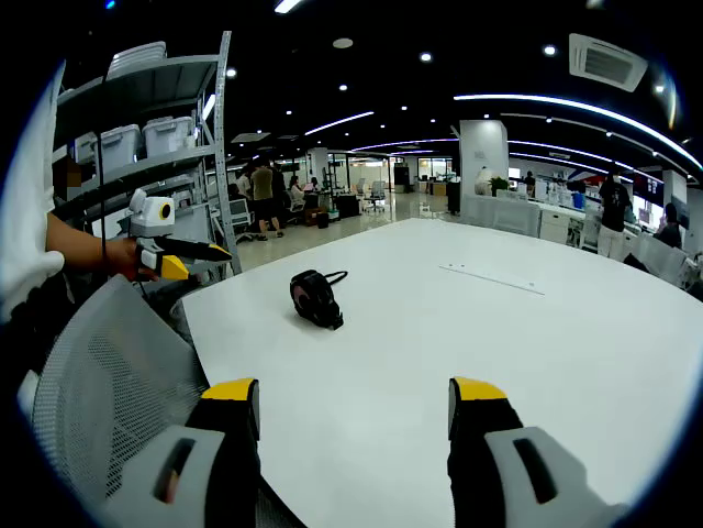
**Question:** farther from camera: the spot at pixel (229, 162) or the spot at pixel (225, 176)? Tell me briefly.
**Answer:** That would be the spot at pixel (229, 162).

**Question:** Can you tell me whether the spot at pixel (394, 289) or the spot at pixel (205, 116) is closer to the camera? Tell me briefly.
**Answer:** It's the spot at pixel (394, 289).

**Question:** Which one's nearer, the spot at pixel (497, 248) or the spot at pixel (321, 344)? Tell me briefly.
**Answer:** The spot at pixel (321, 344).

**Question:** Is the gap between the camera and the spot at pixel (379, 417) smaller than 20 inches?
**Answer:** Yes

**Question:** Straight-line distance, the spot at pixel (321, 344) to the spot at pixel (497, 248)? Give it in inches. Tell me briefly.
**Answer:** Roughly 27.2 inches.

